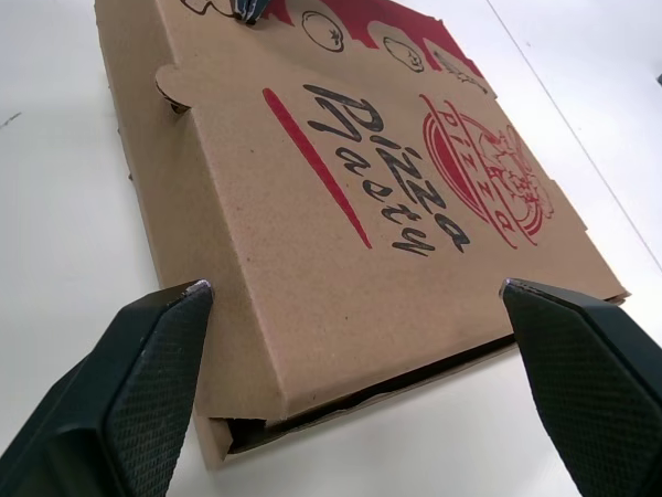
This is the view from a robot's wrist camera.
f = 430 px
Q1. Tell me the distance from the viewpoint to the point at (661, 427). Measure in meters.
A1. ~0.057 m

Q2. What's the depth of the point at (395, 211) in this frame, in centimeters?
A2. ~13.0 cm

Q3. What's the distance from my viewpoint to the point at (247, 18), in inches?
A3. ~5.5 in

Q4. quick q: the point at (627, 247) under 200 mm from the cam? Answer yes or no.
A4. no

